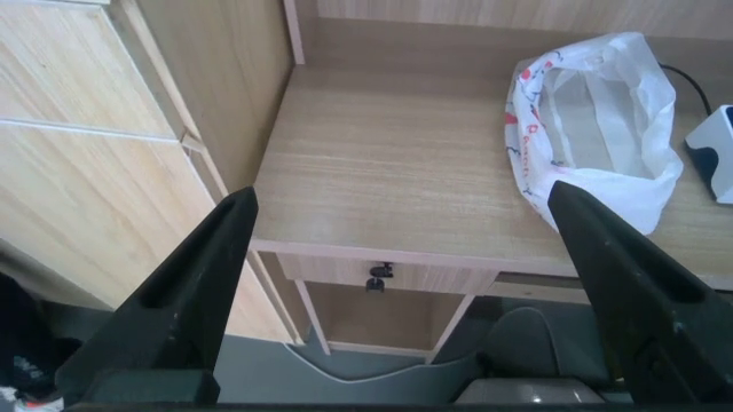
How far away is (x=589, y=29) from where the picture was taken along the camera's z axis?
67.9 centimetres

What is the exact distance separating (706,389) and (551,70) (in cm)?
58.1

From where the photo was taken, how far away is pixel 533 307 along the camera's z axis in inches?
44.78

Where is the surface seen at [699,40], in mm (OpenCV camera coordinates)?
(595, -316, 684)

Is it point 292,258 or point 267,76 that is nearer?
point 292,258

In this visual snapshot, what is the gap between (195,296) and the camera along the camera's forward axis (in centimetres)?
8.6

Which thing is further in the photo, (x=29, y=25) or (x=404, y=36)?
(x=404, y=36)

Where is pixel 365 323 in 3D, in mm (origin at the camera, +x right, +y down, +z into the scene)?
(-9, 284, 983)

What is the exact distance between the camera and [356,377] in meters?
1.021

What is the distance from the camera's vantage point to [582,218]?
112mm

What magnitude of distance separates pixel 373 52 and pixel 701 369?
645 millimetres

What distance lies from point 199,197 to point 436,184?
11.42 inches

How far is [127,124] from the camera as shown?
355mm

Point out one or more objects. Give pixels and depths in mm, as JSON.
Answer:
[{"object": "bag", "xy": [590, 115], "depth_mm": 559}]

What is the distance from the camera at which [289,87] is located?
579 mm

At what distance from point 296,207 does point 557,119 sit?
399mm

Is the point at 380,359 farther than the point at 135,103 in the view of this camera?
Yes

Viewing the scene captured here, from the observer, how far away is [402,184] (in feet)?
1.578
